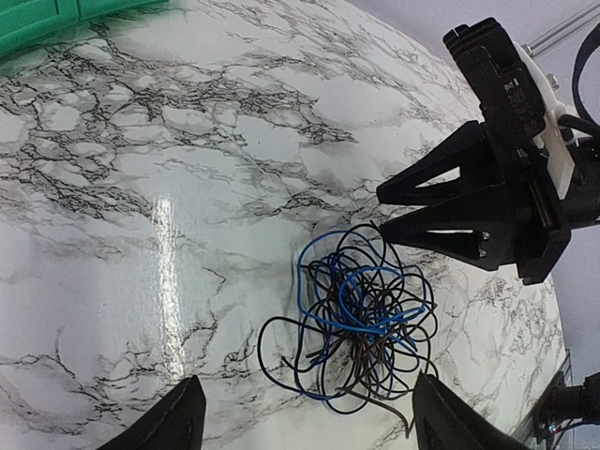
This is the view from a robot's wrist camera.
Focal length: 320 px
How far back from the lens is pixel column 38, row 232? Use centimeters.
13 centimeters.

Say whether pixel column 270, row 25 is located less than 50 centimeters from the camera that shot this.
Yes.

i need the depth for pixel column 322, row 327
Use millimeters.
212 millimeters.

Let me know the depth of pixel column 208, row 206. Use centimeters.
20 centimeters.

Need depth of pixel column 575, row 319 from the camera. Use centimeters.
53 centimeters.

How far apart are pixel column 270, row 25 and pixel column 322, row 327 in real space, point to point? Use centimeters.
31 centimeters.

